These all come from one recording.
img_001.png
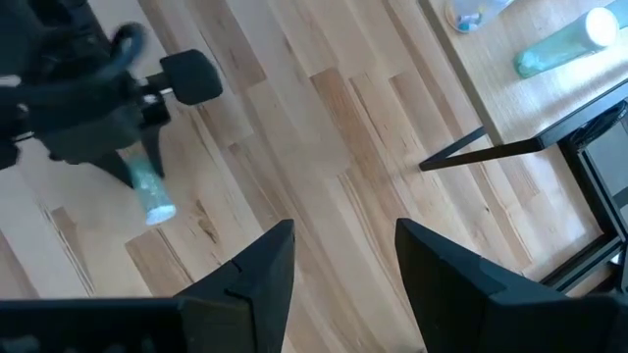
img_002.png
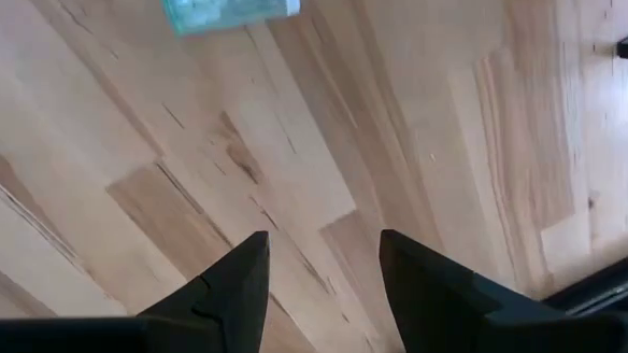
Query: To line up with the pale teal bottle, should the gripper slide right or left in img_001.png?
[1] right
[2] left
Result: 1
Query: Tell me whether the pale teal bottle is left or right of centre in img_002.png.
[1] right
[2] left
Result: 2
